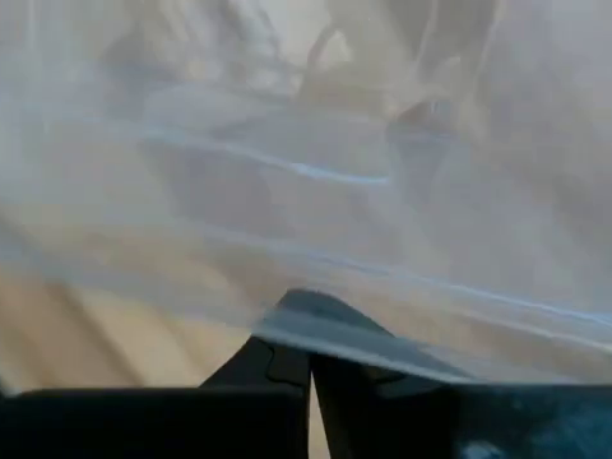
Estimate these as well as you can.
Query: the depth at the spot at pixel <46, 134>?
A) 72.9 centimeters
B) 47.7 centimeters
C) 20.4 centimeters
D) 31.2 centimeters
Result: C
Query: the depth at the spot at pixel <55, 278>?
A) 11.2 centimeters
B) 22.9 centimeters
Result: B
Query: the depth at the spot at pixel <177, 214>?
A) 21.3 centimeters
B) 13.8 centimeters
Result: A
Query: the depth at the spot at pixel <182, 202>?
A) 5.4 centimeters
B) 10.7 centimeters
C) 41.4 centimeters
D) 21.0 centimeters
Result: D
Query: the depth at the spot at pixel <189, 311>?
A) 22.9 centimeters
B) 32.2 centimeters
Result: A
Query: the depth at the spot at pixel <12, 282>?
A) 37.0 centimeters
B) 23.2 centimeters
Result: B
